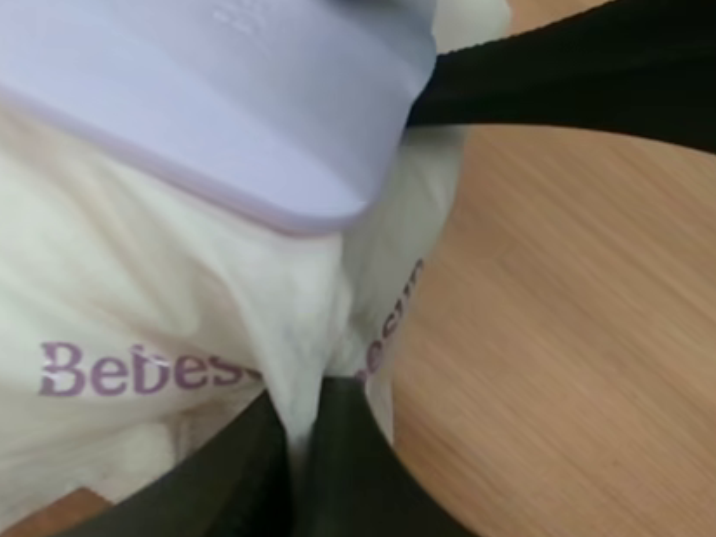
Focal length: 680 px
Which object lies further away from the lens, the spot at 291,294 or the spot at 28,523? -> the spot at 28,523
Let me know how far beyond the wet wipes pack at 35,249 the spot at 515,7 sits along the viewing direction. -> 20.6 cm
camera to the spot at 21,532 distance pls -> 13.5 cm
